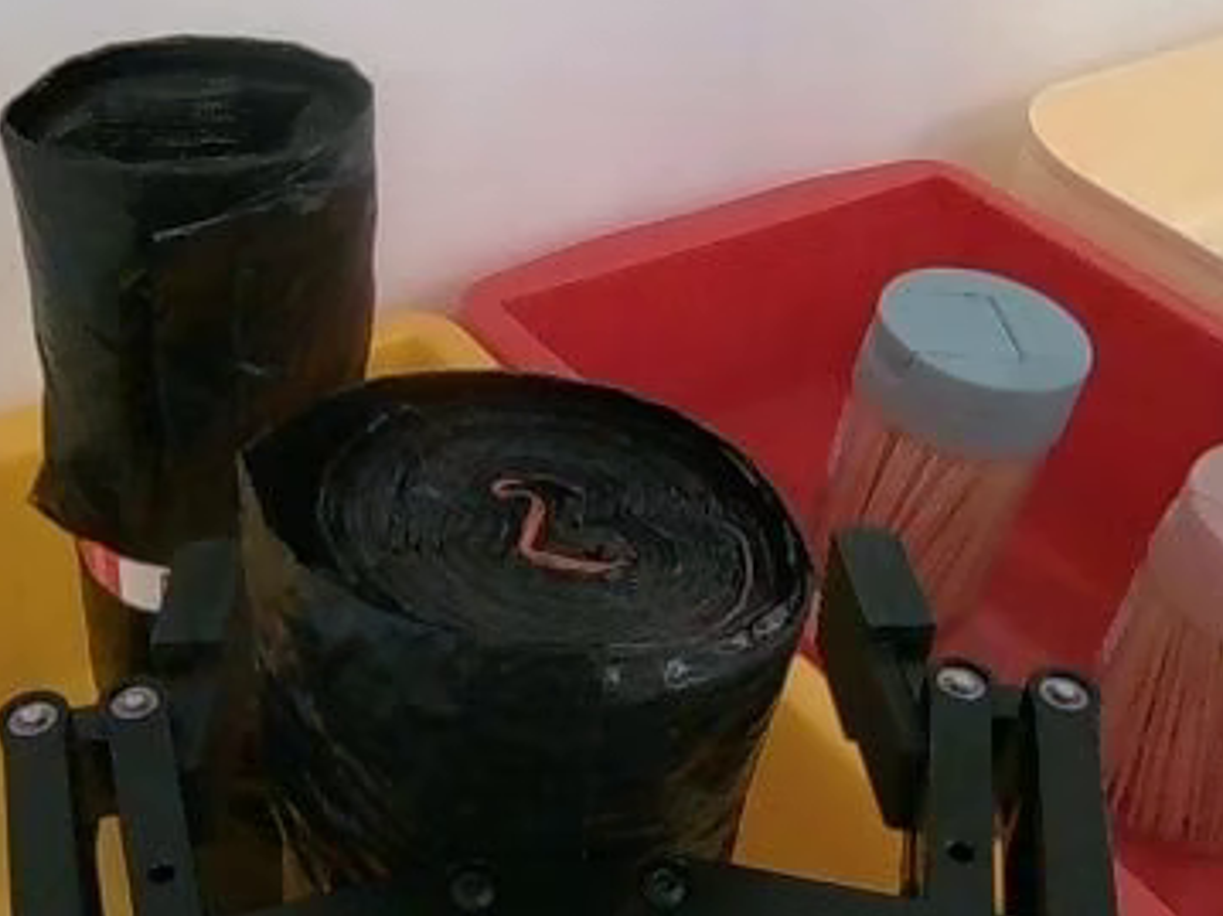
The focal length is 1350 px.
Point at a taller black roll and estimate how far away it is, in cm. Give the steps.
Position in the image: (185, 260)
Opposite edges: (31, 311), (373, 279)
Span in the image = √((373 − 31)² + (311 − 279)²) = 343 px
Physical span ≈ 4.7 cm
Depth = focal length × physical span ÷ span in the image = 1350 × 4.7 ÷ 343 = 18.5 cm
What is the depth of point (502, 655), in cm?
11.3
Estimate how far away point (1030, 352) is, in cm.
30.9
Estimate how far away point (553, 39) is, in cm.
31.9
